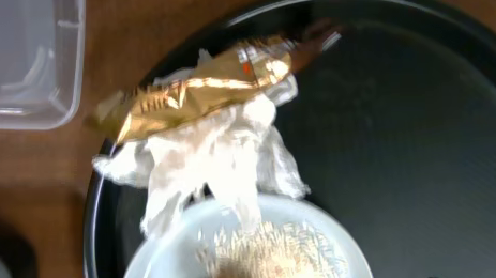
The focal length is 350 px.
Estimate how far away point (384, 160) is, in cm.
26.2
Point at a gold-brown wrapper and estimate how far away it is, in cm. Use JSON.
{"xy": [136, 114], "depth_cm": 19.4}
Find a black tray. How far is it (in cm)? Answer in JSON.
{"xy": [421, 126], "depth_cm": 26.0}
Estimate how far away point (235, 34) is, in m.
0.231
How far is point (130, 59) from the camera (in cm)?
24.4
